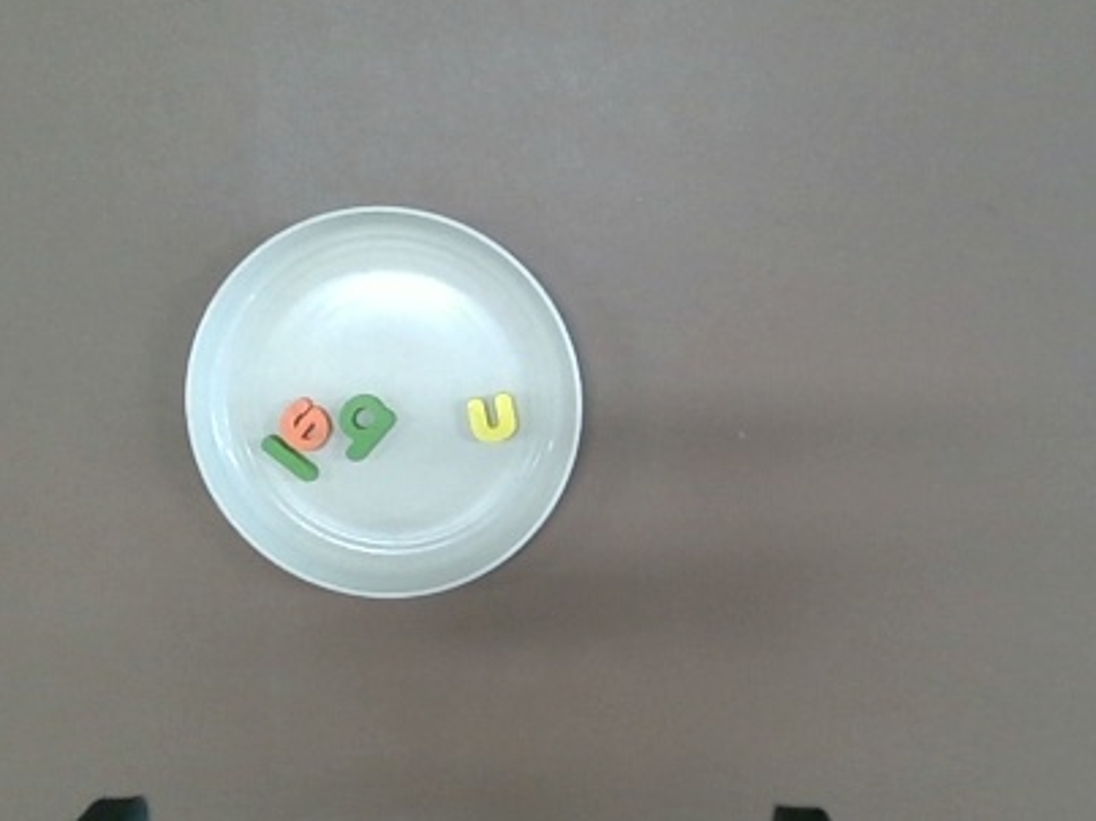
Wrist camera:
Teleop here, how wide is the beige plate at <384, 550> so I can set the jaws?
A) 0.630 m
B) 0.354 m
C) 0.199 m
C

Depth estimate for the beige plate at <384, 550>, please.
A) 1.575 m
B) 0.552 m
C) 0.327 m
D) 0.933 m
B

